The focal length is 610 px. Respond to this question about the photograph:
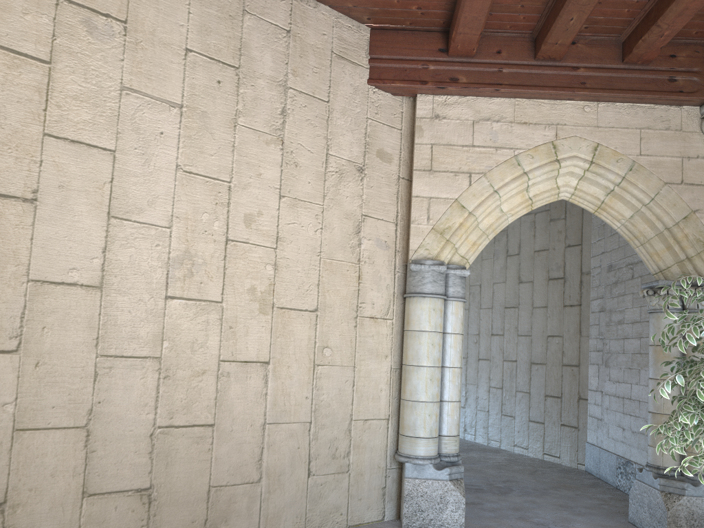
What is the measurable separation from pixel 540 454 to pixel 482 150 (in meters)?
4.22

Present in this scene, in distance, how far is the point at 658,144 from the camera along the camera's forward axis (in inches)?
164

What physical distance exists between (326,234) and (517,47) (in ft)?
6.03

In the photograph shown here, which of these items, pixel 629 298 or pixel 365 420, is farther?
pixel 629 298

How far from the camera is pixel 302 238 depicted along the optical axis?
3743 millimetres

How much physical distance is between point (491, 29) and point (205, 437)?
3195 millimetres

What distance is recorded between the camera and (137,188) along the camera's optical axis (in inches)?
122

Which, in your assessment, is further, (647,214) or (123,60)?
(647,214)

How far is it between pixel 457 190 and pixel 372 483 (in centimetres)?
206

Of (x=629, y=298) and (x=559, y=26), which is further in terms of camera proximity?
(x=629, y=298)

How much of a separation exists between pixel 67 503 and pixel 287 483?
123cm

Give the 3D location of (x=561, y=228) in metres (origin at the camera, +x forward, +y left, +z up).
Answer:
(7.06, -2.43, 0.74)

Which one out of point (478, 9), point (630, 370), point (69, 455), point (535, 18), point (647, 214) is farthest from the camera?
point (630, 370)

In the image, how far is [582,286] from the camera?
6.70 m

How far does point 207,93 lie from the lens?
337 cm

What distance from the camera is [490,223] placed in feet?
14.2

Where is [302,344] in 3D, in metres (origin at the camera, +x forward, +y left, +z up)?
(3.72, 0.30, -0.32)

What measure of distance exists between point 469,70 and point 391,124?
631 mm

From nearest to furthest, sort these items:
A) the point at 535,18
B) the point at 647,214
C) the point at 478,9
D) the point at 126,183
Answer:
the point at 126,183
the point at 478,9
the point at 535,18
the point at 647,214

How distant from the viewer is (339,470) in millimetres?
3868

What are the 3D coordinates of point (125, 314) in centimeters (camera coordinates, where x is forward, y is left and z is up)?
(303, 113, -11)

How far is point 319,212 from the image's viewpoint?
384 cm

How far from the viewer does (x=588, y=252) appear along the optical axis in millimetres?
6668
